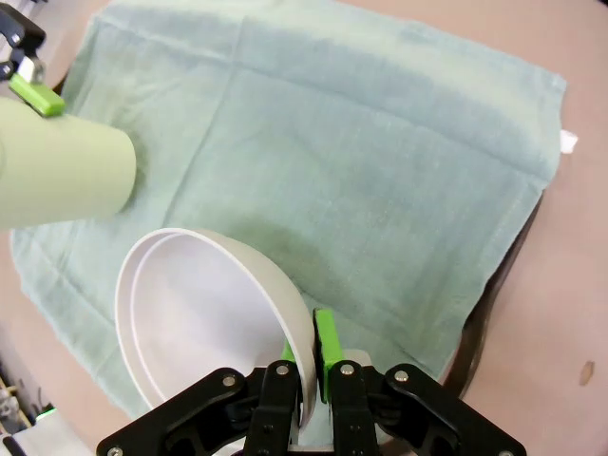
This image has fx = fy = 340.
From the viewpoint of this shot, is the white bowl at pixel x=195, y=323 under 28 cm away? yes
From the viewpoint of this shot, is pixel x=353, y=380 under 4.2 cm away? no
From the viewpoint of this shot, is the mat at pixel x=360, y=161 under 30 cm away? yes
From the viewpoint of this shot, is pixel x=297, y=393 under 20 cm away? yes
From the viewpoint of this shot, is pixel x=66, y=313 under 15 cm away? no
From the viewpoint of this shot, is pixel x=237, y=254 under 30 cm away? yes
